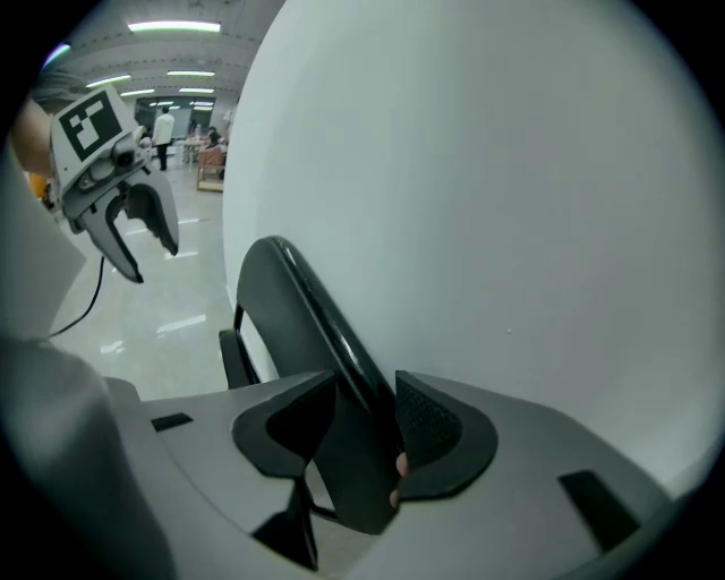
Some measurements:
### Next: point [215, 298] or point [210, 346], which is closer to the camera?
Point [210, 346]

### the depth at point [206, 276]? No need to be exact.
113 cm

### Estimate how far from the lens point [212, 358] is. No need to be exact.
76 cm

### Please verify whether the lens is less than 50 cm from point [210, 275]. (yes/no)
No

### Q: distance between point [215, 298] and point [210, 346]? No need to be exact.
40 cm

